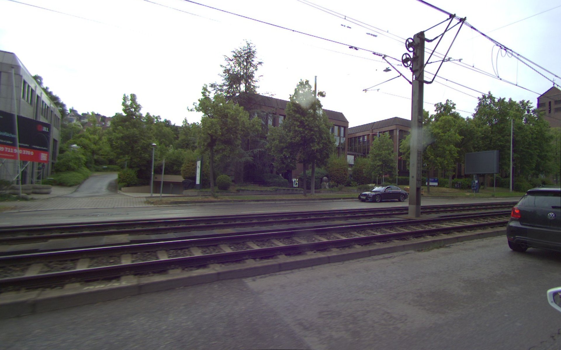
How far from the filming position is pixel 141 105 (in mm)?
33420

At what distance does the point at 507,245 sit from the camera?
17.7 ft

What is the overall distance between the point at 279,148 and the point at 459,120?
1102 inches

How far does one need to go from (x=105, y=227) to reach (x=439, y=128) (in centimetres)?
3597

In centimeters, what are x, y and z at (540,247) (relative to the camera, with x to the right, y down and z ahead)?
(444, 116, 495)

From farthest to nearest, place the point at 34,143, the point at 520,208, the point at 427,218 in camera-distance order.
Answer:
the point at 34,143 → the point at 427,218 → the point at 520,208

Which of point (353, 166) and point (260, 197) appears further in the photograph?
point (353, 166)

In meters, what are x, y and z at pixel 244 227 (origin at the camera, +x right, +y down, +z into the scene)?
(-1.06, 1.36, 8.03)

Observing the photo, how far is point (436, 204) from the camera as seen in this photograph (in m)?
16.7

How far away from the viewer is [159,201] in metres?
19.3

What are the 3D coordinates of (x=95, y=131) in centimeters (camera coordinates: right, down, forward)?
(-3273, -763, 5025)

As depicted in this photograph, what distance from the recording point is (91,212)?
14389 millimetres

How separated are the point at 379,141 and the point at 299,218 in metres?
24.3

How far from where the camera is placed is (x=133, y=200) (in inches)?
785

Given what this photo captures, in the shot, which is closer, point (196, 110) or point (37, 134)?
point (196, 110)

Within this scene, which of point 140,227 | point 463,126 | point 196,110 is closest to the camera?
point 140,227

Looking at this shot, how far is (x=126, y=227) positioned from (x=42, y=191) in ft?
64.7

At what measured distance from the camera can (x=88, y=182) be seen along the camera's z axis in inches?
1244

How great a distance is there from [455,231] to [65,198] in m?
22.4

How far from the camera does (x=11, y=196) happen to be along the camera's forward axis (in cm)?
1825

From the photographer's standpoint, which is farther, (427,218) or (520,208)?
(427,218)

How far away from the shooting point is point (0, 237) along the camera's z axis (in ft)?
20.4

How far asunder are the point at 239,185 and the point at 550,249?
1040 inches
